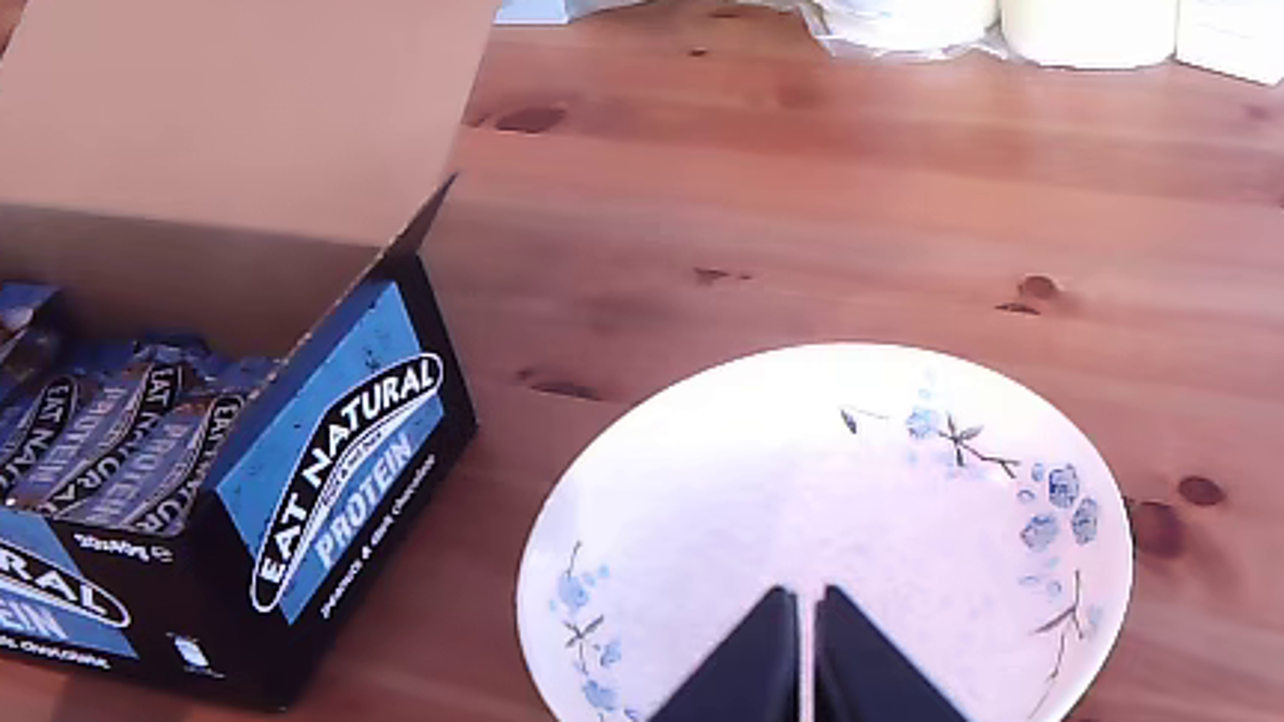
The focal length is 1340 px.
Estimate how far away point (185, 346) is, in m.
0.575
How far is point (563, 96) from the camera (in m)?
0.755
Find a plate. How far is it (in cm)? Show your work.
Location: (824, 518)
Endpoints: (524, 554), (1130, 549)
Span in the image = √((1130 − 524)² + (554 − 549)²) = 606 px
Physical span ≈ 19.2 cm
Depth = focal length × physical span ÷ span in the image = 1340 × 19.2 ÷ 606 = 42.5 cm
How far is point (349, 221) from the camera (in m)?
0.488
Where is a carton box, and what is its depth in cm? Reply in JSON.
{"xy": [141, 369], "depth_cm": 56.7}
